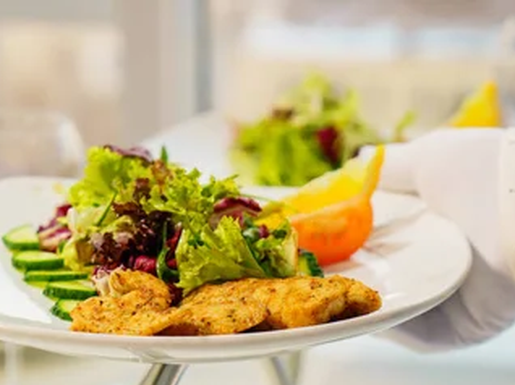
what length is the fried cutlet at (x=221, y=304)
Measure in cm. 13.2cm
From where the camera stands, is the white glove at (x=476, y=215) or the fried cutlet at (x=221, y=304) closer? The fried cutlet
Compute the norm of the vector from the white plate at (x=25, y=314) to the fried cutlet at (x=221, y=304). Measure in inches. 3.3in
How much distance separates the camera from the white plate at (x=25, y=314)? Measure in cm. 85.0cm
